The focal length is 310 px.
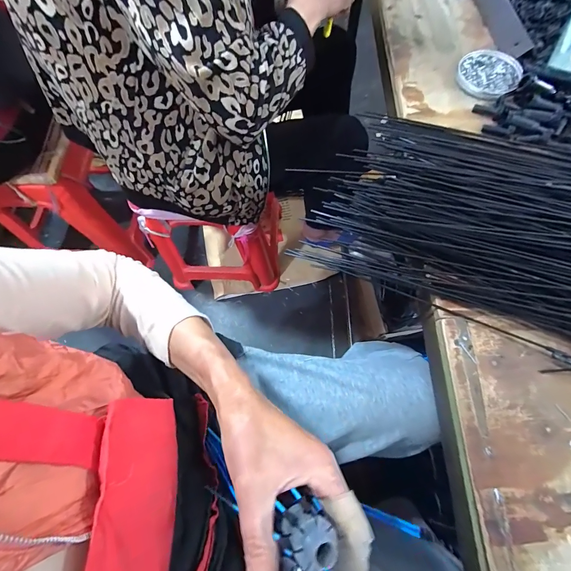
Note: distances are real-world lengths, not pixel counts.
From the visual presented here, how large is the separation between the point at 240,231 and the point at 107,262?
501 mm

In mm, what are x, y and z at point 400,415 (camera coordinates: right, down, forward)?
(137, 155, 372)

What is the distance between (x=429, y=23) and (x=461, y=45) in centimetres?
6.7

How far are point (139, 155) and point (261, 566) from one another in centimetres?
59.8

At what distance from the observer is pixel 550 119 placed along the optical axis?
420 mm

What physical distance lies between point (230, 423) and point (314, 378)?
0.654ft

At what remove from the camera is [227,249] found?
3.869 feet

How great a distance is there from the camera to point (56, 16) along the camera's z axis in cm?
39.8

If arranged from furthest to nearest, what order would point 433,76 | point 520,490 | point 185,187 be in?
point 185,187, point 433,76, point 520,490

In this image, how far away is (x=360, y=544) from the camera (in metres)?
0.185

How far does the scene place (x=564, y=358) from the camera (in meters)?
0.318

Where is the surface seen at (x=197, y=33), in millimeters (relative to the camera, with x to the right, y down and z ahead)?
(-103, -296, 358)

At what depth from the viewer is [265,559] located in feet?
0.594

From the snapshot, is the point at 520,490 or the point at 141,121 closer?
the point at 520,490

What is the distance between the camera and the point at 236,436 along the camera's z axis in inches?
8.76

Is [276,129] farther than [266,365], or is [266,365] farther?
[276,129]

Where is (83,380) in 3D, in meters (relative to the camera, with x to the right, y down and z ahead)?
(-0.142, 0.067, 0.216)

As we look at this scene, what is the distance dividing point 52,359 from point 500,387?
396 millimetres

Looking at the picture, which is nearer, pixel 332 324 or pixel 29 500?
pixel 29 500

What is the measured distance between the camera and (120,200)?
4.325 ft

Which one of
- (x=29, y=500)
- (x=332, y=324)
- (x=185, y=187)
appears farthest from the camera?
(x=332, y=324)

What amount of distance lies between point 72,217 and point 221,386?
86.6 cm

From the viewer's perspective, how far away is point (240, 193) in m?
0.624
